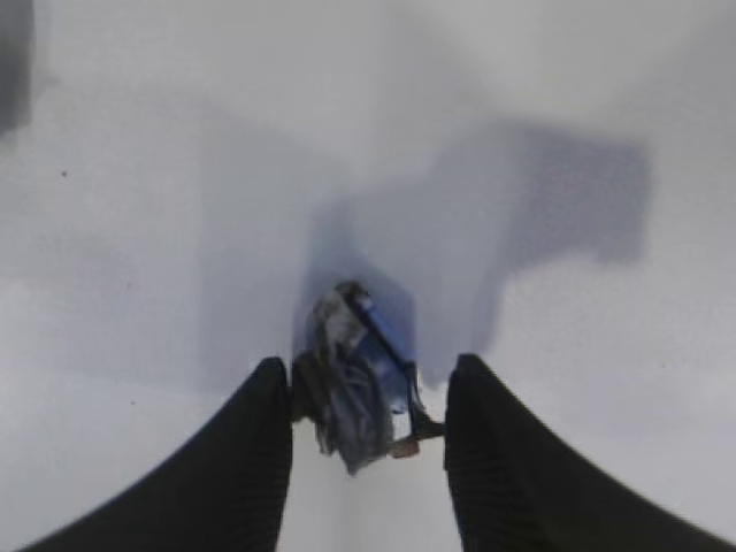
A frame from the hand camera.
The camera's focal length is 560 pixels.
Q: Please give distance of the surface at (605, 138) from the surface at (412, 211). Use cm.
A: 4.3 cm
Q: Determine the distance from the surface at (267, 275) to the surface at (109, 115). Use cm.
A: 4.5 cm
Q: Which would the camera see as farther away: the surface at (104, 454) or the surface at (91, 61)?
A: The surface at (104, 454)
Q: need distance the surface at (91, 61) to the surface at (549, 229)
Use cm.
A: 9.9 cm
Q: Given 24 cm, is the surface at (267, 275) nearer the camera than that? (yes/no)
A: Yes
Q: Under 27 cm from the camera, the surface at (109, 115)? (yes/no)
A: Yes
